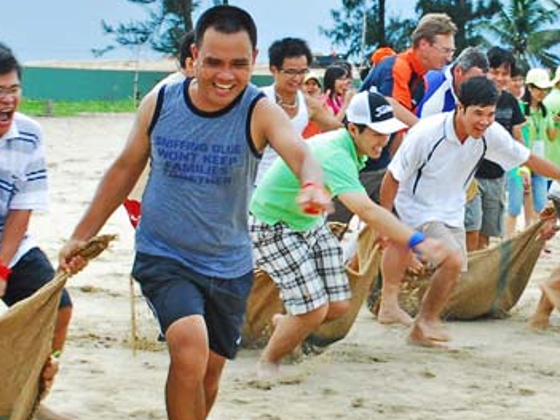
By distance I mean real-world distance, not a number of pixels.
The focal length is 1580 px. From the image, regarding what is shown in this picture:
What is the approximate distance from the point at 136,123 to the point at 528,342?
4523mm

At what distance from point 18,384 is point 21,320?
241mm

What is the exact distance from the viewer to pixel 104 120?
3359cm

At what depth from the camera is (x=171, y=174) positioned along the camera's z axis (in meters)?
5.56

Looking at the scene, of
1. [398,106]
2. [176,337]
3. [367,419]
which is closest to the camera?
[176,337]

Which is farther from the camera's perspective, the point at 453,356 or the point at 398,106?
the point at 398,106

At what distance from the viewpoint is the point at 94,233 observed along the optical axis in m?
5.77

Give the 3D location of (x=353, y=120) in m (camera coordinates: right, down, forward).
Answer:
(0.38, -0.46, 8.18)

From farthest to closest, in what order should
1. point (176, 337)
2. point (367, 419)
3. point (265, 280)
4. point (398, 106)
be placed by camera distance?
1. point (398, 106)
2. point (265, 280)
3. point (367, 419)
4. point (176, 337)

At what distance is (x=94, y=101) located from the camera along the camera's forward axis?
137 feet

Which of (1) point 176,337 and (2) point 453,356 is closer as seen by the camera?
(1) point 176,337

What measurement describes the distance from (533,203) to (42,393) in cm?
1038

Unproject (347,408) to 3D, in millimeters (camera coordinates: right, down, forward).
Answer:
(319, 940, 7492)

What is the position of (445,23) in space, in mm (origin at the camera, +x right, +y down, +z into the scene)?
(1190, -1338, 11329)

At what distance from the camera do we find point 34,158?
6.47m

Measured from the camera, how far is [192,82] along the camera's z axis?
5645 mm

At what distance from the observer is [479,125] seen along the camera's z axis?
885cm

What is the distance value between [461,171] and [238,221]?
385cm

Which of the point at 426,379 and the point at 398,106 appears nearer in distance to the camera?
the point at 426,379

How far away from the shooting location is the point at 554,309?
1038cm

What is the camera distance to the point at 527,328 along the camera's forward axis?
32.9ft

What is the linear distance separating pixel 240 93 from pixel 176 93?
265 millimetres

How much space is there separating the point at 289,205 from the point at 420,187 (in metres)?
1.53
